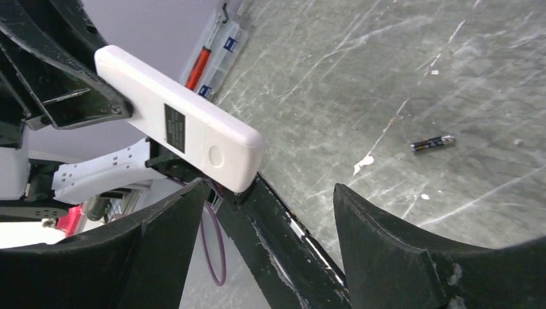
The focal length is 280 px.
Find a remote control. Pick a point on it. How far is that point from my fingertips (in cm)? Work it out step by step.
Where the fingertips would meet: at (267, 188), depth ≈ 14.9 cm
Remote control: at (219, 145), depth ≈ 17.3 cm
Forward = object depth − fingertip depth = 17.3 − 14.9 = 2.4 cm
Right of the fingertips ≈ -3.0 cm
Down from the fingertips ≈ -2.4 cm
Total distance = √(forward² + right² + down²) = √(2.4² + (-3.0)² + (-2.4)²) = 4.5 cm
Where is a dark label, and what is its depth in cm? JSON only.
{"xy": [174, 127], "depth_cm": 18.6}
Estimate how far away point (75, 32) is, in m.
0.212
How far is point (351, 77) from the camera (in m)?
0.397
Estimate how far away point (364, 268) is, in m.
0.094
